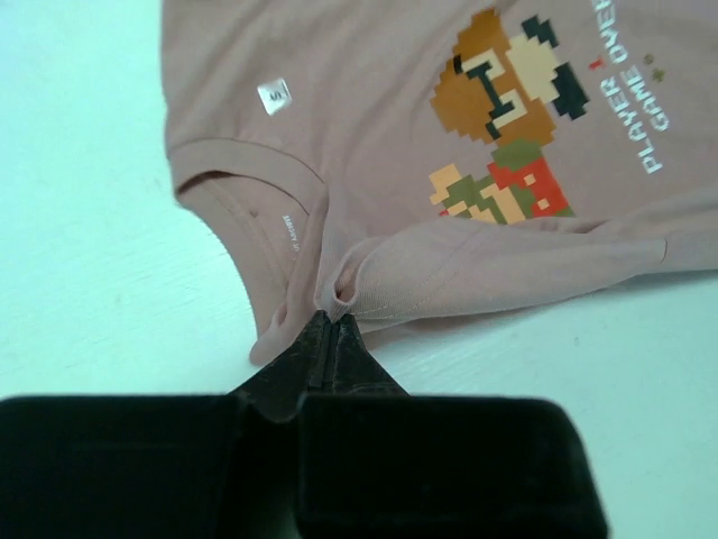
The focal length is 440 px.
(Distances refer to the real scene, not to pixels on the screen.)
Between the point at (29, 182) and the point at (392, 148), how far is it? Reply in plain English. ~24.3 centimeters
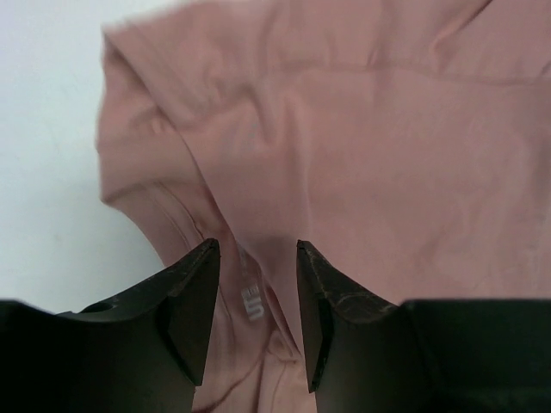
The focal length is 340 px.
Between the point at (65, 304) and the point at (496, 266), how far is it? Reply in plain English. ~26.5 centimeters
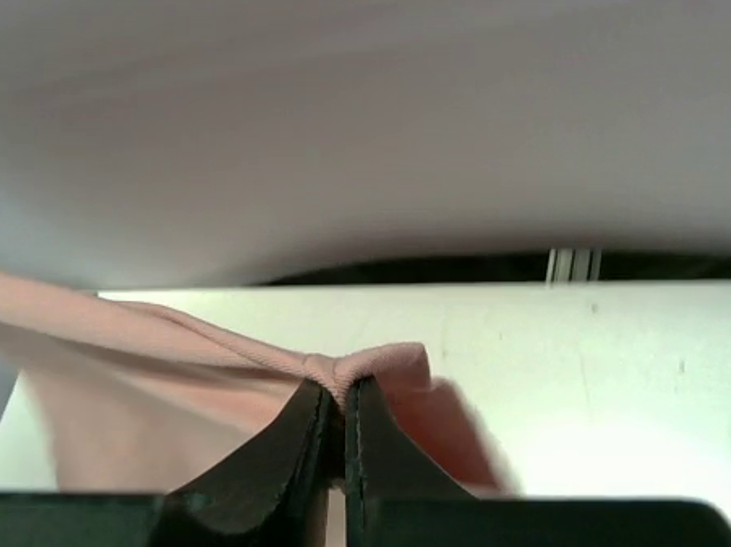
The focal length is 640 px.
Between the point at (673, 141) and the point at (256, 476), how far is it? Reply in plain English. ~38.5 centimeters
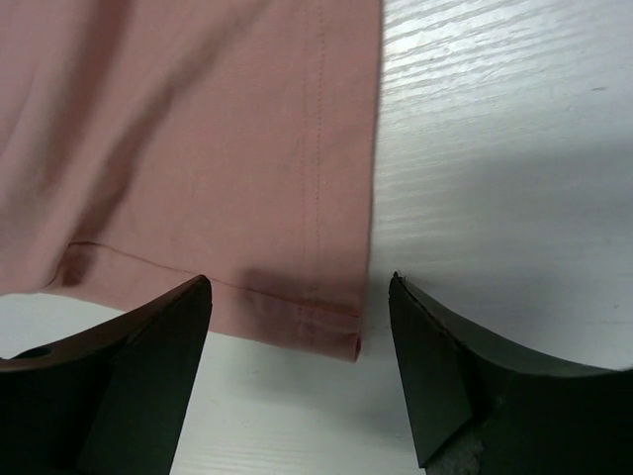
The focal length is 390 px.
Between the point at (597, 114) and the point at (368, 100), how far is it? Reply in plain English. ~6.9 centimeters
